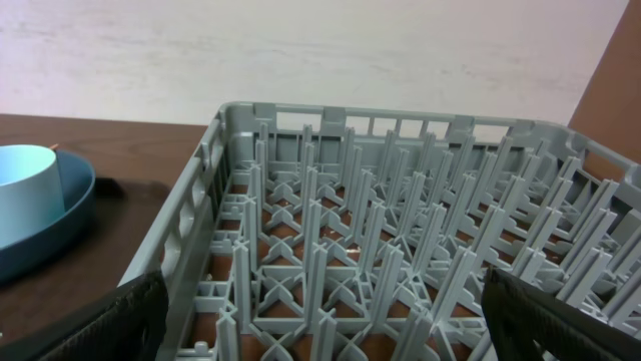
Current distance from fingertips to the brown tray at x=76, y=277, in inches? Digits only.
11.5
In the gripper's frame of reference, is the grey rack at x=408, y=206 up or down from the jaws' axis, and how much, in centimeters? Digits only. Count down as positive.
10.0
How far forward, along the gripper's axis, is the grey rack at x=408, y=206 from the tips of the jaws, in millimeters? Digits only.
234
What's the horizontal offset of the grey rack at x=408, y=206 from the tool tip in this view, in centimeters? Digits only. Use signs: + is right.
9.5
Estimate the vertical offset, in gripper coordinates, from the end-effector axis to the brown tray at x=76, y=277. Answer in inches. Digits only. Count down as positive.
5.0
